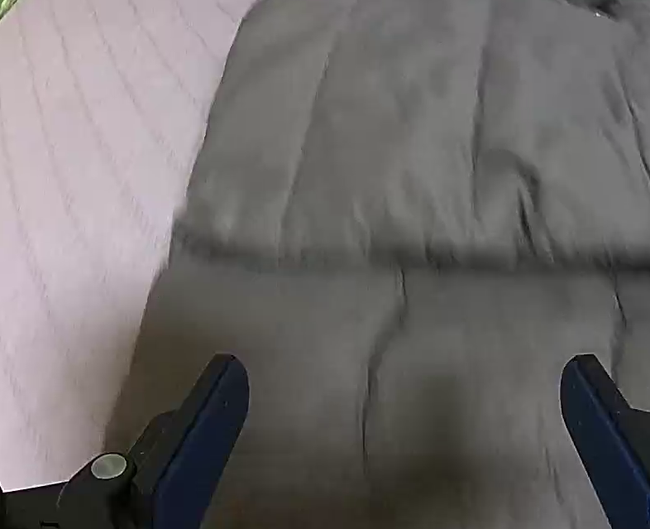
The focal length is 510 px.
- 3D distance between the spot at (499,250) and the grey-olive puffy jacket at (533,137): 4.8cm.
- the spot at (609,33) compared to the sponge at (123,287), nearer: No sponge in view.
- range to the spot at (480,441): 16.4cm.
